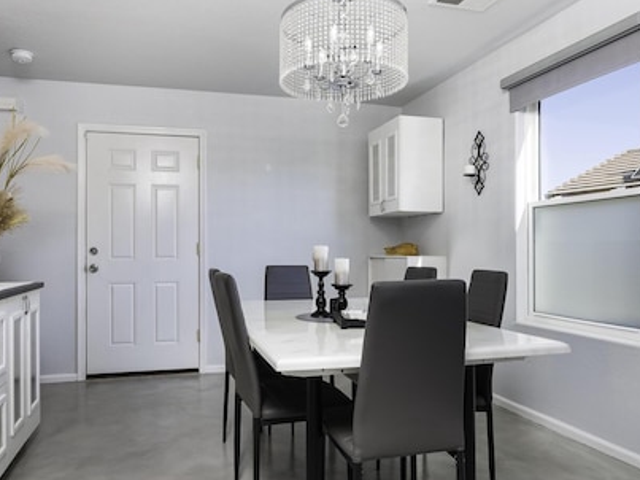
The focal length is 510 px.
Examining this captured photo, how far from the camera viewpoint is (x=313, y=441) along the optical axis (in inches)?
71.3

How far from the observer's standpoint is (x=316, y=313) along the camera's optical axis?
2524 mm

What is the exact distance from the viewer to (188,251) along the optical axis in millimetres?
4509

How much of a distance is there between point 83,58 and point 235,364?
2.74 meters

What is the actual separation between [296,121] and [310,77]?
7.70 ft

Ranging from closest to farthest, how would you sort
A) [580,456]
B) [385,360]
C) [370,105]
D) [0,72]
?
1. [385,360]
2. [580,456]
3. [0,72]
4. [370,105]

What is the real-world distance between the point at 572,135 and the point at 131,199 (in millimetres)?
3398

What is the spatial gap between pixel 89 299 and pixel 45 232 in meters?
0.66

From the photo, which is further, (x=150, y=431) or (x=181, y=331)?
(x=181, y=331)

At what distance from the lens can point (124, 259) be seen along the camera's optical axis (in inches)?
171

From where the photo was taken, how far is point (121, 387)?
4.02m

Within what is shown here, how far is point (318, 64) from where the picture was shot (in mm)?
2371

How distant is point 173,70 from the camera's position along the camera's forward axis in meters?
4.02

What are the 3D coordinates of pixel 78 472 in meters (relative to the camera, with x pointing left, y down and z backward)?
(1.18, 1.14, -2.43)

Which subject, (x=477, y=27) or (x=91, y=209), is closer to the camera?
(x=477, y=27)

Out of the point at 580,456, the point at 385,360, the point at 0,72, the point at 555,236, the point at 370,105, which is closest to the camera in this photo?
the point at 385,360

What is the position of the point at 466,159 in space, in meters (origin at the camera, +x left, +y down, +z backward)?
(-1.12, -0.62, -4.06)

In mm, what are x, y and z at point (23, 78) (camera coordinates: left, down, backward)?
(2460, -1331, -4135)

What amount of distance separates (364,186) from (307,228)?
0.71 metres

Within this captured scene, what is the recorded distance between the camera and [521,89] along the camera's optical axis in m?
3.43

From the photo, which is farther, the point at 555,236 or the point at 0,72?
the point at 0,72

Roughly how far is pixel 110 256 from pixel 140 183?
0.68 metres

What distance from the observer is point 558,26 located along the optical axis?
3151 millimetres
